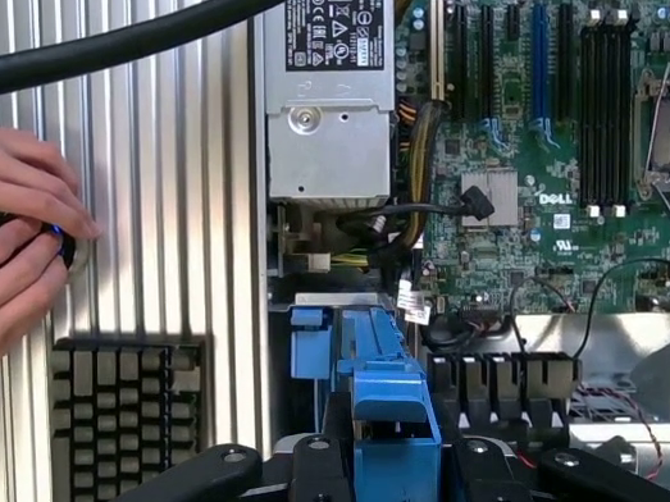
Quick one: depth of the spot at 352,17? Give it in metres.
0.259 m
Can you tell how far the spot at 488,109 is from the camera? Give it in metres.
0.393 m
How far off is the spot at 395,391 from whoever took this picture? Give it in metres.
0.122 m
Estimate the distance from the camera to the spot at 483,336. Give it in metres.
0.415 m
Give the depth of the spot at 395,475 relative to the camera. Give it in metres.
0.112 m
